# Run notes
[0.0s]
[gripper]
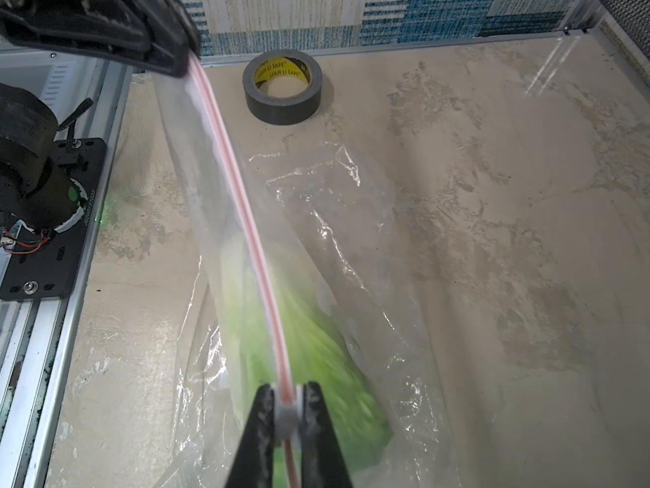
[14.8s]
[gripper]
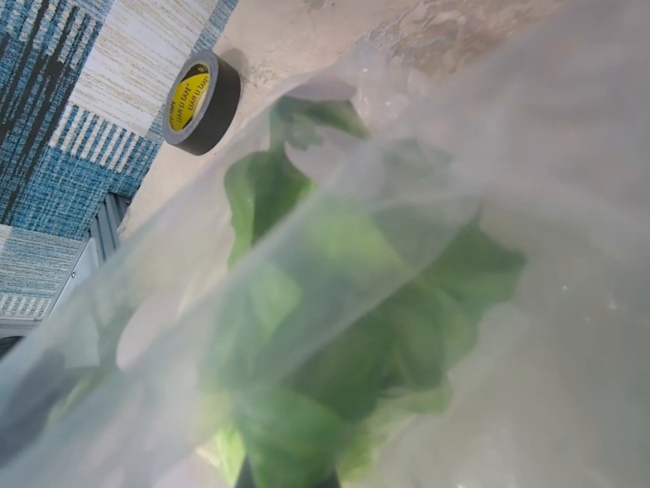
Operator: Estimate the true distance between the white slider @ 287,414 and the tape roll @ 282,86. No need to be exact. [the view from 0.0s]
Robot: roughly 45 cm
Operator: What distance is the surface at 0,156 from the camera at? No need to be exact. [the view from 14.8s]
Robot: The surface at 0,156 sits about 40 cm away.
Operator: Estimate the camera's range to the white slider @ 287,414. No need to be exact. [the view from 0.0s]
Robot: I'd estimate 10 cm.
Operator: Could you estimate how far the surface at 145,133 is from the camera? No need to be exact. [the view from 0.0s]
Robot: 41 cm from the camera.
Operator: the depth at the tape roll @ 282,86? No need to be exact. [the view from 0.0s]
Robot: About 46 cm.
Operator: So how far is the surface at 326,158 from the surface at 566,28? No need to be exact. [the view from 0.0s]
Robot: Straight line: 51 cm.
